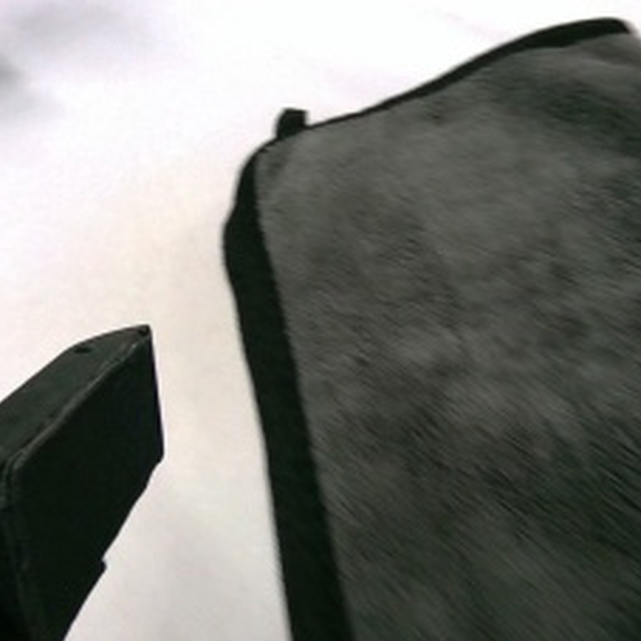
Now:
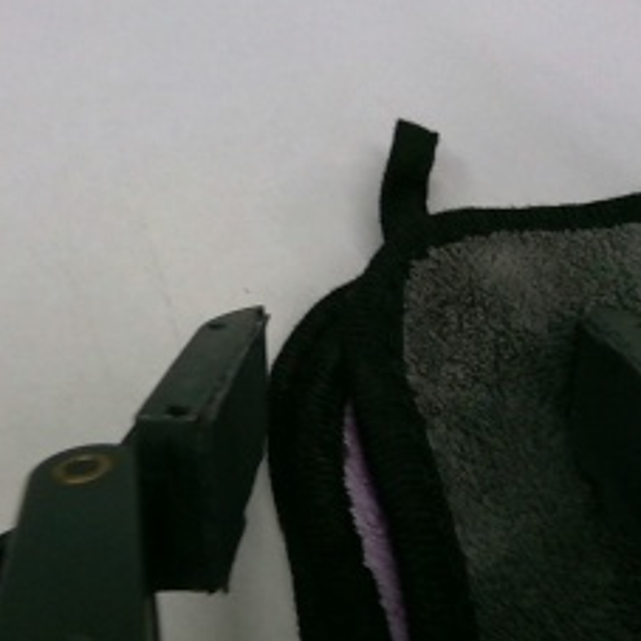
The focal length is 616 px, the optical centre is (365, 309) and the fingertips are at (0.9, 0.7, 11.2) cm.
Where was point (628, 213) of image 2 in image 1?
[374, 108]
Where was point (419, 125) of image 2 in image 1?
[293, 108]
